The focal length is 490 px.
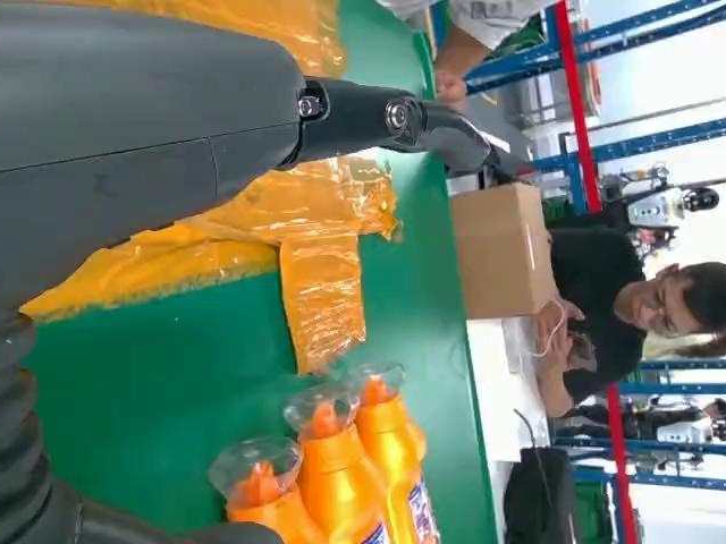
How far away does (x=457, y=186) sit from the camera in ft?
2.843

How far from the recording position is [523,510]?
874mm

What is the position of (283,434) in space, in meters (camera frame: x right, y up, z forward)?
(-0.066, -0.135, 0.400)

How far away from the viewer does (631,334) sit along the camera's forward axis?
4.253 ft

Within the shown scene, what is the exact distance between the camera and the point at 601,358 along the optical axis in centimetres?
131.4

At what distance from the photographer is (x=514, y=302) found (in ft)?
2.565

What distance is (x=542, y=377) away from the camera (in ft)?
4.085

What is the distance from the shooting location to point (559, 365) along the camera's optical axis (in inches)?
48.33

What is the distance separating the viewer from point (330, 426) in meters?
0.381

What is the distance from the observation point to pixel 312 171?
1.582ft

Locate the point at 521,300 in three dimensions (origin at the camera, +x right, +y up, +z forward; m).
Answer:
(0.253, -0.046, 0.777)
